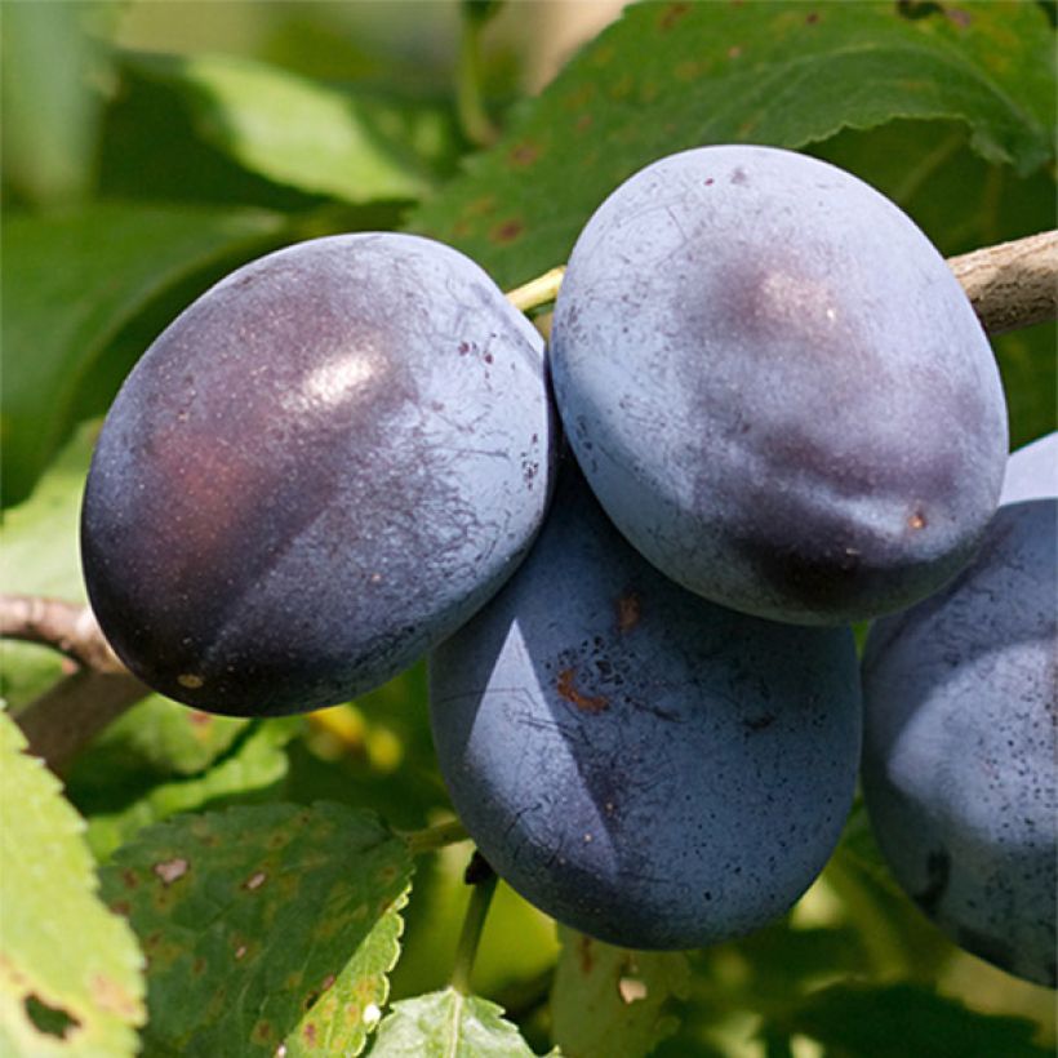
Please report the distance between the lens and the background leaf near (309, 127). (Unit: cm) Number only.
28.4
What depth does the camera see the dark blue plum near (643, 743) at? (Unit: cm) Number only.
18.4
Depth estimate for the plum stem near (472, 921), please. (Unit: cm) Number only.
20.5
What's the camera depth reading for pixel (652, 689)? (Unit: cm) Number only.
18.4
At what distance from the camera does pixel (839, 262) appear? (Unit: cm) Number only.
17.4
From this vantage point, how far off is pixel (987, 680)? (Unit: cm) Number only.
20.2
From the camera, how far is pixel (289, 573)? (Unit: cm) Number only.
17.3
